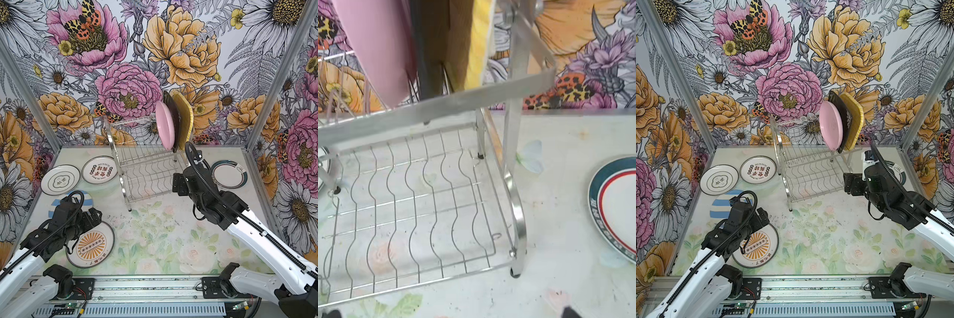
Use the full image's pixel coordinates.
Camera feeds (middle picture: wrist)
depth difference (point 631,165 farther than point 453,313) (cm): 13.1
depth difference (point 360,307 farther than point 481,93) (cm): 22.7
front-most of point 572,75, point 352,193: point 352,193
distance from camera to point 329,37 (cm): 51.0
